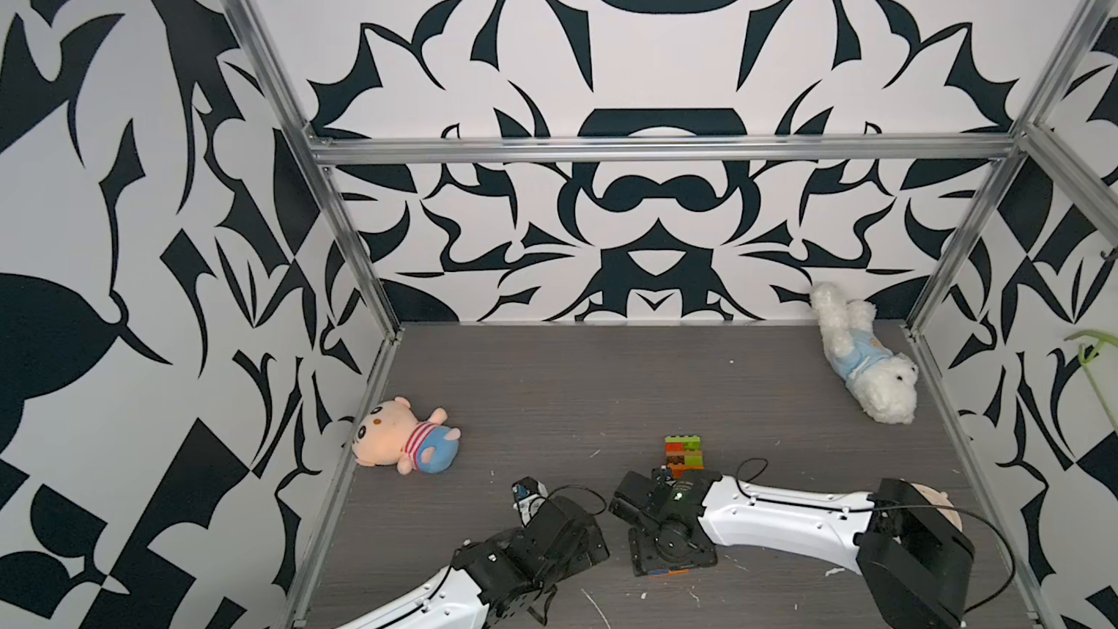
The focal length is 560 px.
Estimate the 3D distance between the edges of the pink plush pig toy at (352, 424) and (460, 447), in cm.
18.3
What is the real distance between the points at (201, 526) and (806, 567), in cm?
87.4
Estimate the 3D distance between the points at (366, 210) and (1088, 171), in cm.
119.1
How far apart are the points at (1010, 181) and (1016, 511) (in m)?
0.577
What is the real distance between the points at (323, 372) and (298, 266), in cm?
18.9
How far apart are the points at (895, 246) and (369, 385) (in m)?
1.138
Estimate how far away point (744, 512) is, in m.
0.575
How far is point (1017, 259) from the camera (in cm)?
96.4
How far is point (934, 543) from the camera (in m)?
0.512
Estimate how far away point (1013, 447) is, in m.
0.971
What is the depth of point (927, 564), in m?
0.499
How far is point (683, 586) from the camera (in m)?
0.872
